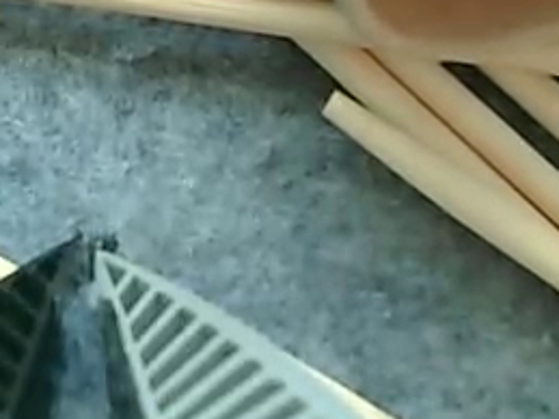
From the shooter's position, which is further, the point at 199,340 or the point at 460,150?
the point at 460,150

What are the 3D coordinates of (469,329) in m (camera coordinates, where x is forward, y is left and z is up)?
(0.140, -0.025, -0.016)

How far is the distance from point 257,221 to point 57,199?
0.094ft

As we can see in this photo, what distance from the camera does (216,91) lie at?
138 mm

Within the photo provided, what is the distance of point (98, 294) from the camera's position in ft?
0.399

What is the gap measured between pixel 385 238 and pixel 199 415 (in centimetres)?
4.9

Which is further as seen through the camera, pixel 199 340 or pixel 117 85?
pixel 117 85

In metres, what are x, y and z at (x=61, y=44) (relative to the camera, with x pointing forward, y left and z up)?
(0.136, 0.031, 0.024)

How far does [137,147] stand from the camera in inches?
5.40

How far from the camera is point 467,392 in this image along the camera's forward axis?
0.460ft

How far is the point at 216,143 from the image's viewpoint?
5.43 inches

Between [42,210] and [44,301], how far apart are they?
23 millimetres

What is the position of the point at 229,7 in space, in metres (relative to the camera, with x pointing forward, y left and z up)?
(0.131, 0.006, 0.027)

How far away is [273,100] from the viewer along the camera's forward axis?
0.139 metres

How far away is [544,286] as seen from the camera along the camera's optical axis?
141 millimetres

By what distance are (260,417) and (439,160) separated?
51 mm

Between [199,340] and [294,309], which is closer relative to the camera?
[199,340]

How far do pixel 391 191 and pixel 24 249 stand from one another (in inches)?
2.06

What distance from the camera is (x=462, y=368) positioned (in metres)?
0.140

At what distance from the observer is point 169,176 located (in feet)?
0.451
